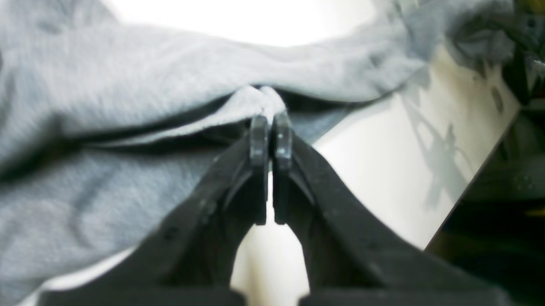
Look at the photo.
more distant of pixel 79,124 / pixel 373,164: Pixel 373,164.
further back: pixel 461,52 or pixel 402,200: Pixel 461,52.
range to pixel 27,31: 15.7 centimeters.
